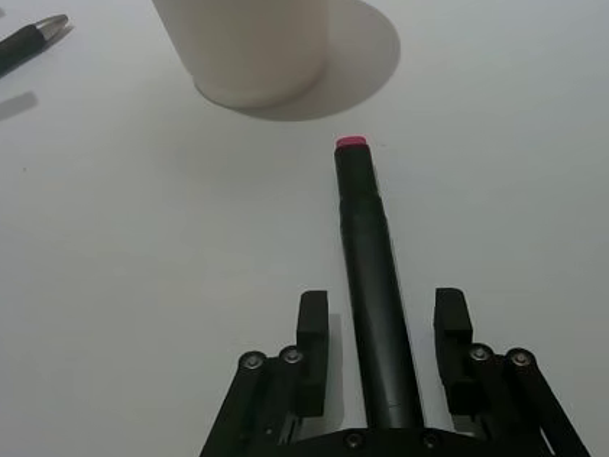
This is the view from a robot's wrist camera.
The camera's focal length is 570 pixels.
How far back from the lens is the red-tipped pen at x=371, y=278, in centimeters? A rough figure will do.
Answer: 18 cm
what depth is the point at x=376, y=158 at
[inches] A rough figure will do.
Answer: 9 in
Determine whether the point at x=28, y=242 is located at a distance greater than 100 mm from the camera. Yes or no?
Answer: Yes
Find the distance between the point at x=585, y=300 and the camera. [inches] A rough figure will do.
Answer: 7 in
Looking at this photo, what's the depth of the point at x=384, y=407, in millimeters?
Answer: 166 mm
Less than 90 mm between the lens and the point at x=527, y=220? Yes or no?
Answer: No
